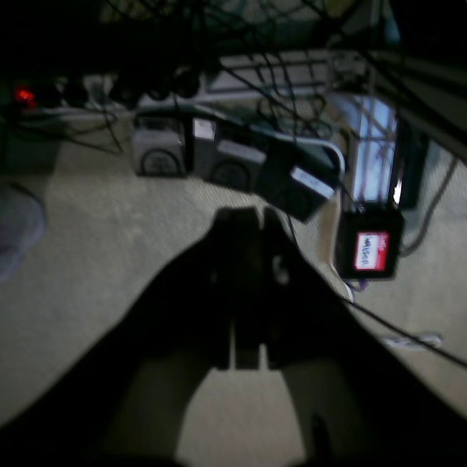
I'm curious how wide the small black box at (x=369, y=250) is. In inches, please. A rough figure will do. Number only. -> 4
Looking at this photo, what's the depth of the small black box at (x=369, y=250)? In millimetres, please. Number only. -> 572
